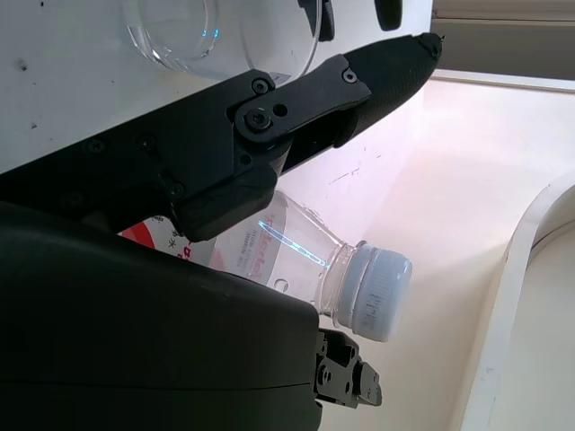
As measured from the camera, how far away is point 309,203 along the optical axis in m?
0.41

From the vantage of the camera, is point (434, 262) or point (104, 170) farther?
point (434, 262)

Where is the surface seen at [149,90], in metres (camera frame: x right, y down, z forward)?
(-0.089, -0.077, 0.215)

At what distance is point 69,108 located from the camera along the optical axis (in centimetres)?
18.1

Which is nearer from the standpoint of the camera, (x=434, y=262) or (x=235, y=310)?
(x=235, y=310)

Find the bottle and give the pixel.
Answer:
(296,261)

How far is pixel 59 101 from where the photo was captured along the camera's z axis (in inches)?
6.95

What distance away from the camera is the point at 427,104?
677mm

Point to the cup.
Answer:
[199, 37]

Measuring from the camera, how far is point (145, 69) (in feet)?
0.69

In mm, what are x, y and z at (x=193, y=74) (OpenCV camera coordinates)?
(-68, -95, 236)

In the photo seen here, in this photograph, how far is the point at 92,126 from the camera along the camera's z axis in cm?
19.3

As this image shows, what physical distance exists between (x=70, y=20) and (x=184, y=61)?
0.07 meters

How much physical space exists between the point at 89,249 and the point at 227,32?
237 millimetres

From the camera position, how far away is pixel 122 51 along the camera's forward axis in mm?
196

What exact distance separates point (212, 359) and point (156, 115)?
2.02 inches

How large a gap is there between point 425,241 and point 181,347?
21.35 inches

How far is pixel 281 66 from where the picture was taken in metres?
0.30

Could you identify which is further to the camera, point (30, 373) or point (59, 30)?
point (59, 30)
